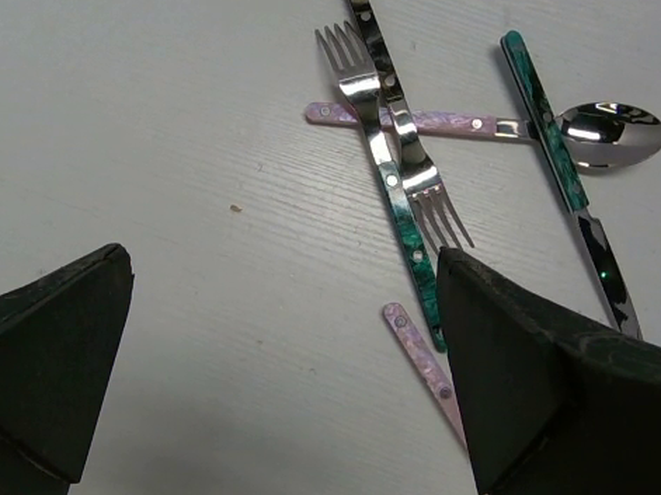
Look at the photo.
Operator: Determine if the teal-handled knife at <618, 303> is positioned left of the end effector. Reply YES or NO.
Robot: NO
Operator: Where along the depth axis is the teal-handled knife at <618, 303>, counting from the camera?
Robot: 0.315 metres
